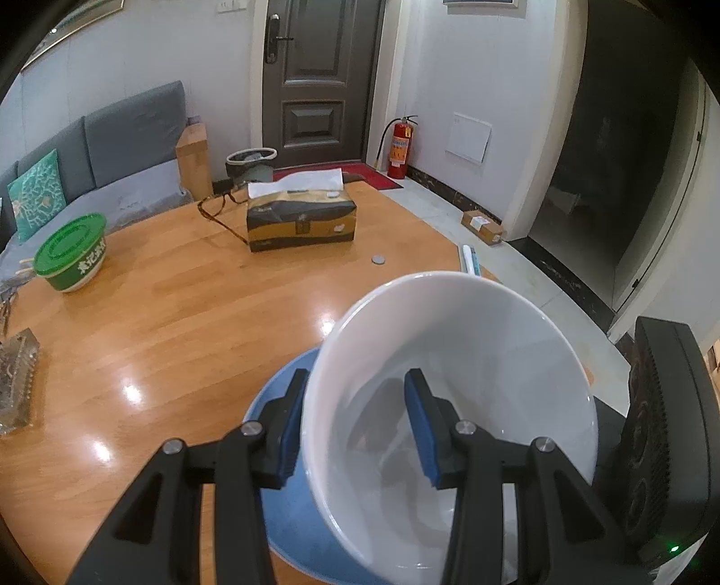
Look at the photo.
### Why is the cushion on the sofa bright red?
The cushion on the sofa is not red; it is teal with a pale pattern.

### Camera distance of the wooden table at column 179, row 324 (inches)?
10.8 inches

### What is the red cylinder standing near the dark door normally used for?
Putting out fires

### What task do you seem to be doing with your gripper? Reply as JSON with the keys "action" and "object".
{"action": "holding or moving dishware above the table", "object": "white bowl-like dish"}

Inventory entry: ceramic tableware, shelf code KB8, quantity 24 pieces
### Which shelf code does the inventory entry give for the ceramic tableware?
KB8

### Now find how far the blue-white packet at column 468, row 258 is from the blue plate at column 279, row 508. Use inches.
16.1 inches

